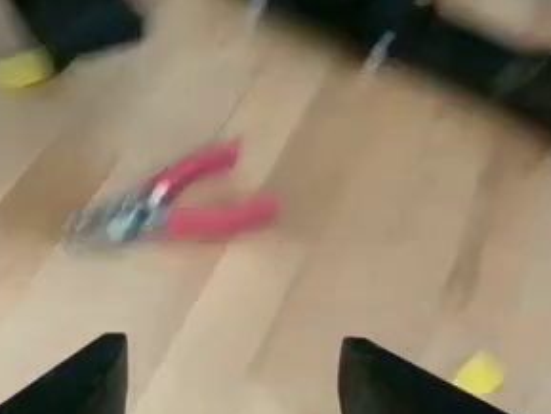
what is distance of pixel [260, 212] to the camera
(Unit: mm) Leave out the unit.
422

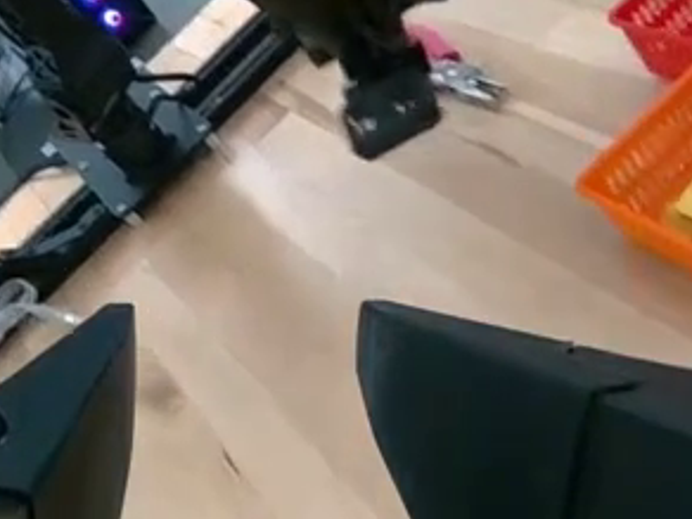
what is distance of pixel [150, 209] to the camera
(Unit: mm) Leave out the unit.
712

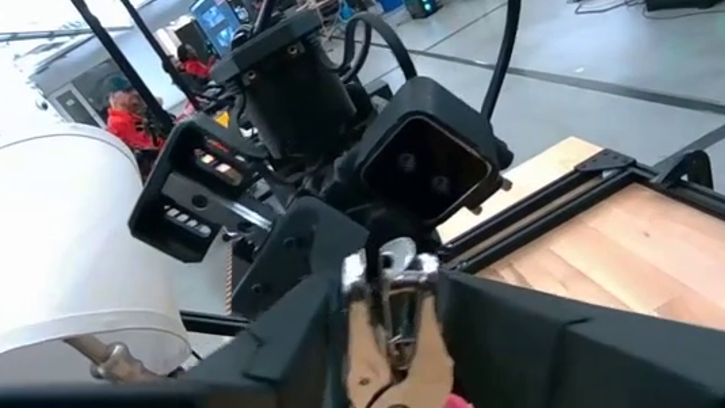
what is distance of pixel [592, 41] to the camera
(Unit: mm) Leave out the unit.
3226

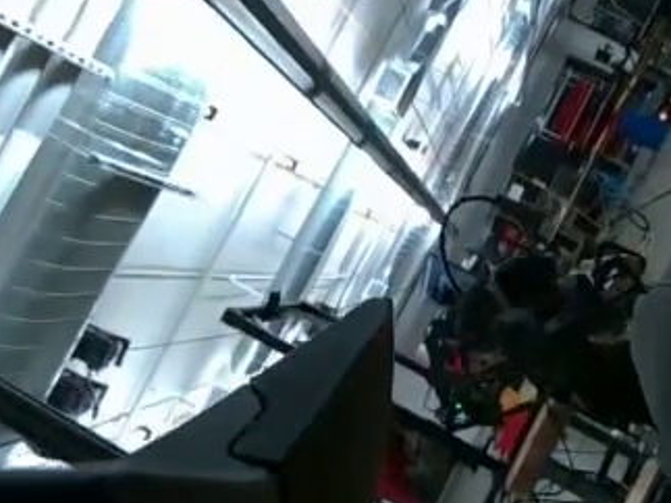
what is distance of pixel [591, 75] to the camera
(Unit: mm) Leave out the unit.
4873

